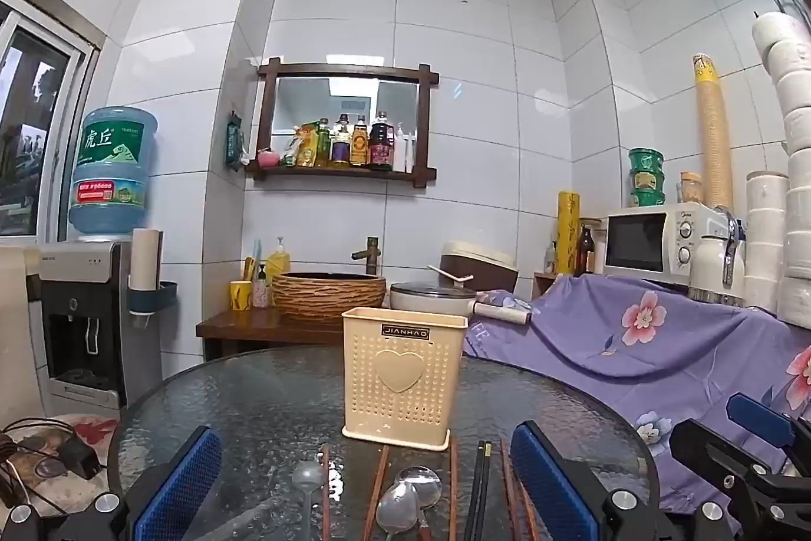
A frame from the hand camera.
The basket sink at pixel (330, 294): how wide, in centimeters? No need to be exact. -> It's about 14 cm across.
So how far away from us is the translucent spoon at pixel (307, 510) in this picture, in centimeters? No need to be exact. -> About 30 cm from the camera.
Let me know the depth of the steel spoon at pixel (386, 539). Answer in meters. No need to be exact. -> That's 0.26 m.
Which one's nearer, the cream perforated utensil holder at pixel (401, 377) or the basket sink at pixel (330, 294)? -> I'd say the cream perforated utensil holder.
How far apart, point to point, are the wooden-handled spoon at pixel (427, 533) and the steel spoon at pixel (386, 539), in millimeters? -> Straight line: 35 mm.
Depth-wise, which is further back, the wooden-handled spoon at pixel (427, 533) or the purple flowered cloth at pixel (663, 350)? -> The purple flowered cloth is further away.
